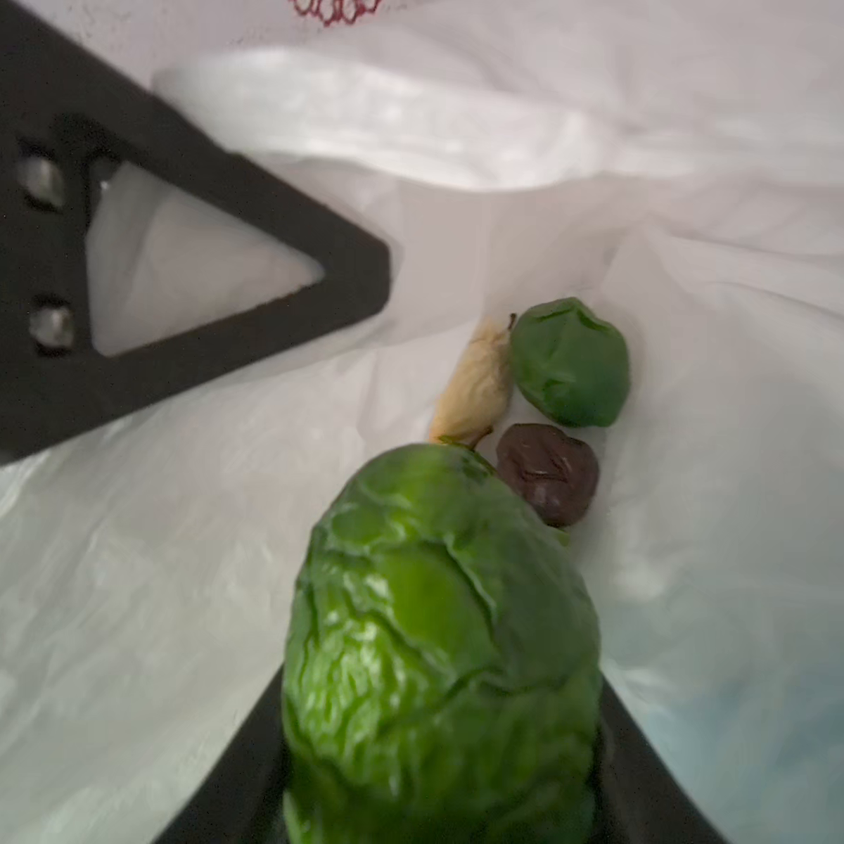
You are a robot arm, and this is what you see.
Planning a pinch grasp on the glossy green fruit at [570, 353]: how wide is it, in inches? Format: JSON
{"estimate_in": 2.6}

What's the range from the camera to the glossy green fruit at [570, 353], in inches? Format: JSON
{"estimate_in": 10.5}

